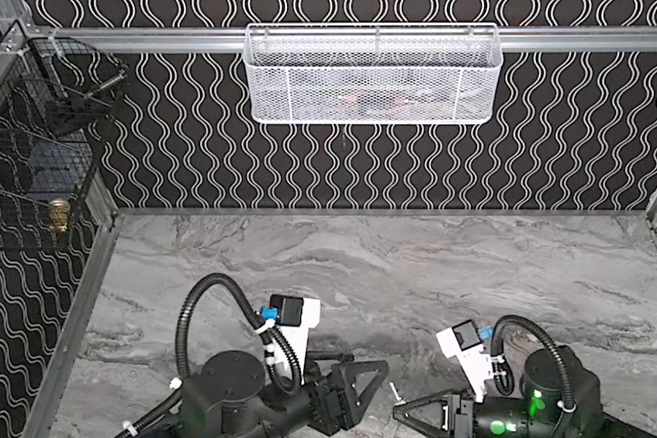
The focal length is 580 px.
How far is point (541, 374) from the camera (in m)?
0.576
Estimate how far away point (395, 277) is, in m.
1.119
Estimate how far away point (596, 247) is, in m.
1.173
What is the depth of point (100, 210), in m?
1.221
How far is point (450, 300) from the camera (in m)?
1.087
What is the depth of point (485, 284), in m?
1.112
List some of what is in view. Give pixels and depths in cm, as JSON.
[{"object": "brass padlock in basket", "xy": [57, 206], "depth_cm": 82.6}]
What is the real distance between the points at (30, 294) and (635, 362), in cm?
104.5
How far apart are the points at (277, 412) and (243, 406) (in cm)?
8.1
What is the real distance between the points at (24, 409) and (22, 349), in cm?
10.4
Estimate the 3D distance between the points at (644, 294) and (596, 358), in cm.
18.6
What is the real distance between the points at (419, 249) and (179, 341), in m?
0.738
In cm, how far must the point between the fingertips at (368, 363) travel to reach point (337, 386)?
8.4
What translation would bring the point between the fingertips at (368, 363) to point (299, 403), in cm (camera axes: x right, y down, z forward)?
-7.3, 2.8, -8.2
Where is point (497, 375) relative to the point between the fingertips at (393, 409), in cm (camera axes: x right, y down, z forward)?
11.7, -4.7, -3.4
